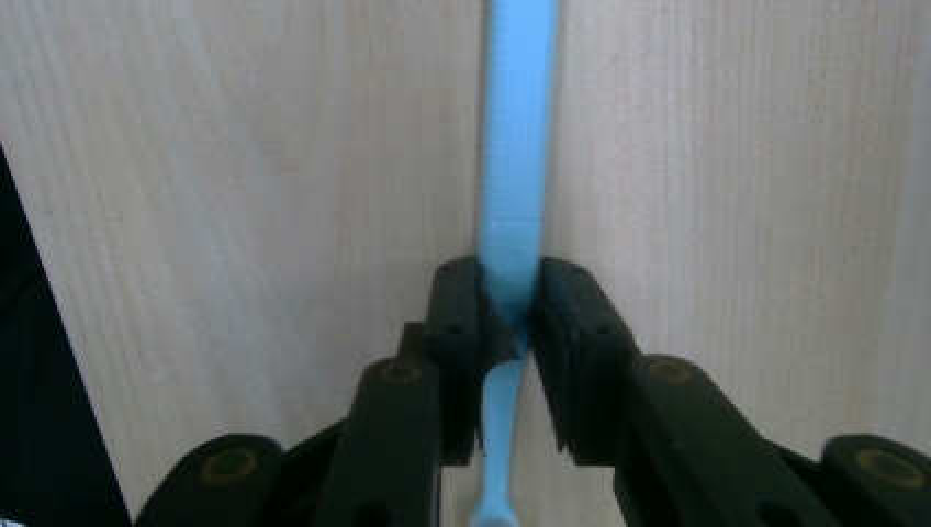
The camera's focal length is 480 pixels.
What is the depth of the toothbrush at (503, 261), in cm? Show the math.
Real size ≈ 1.1 cm
Endpoints: (478, 260), (535, 264)
Size in the image = √((535 − 478)² + (264 − 260)²) = 57 px
Distance from the camera = focal length × real size ÷ size in the image = 480 × 1.1 ÷ 57 = 9.3 cm
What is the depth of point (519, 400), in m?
0.11
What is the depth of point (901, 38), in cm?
9.6
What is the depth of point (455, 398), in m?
0.07
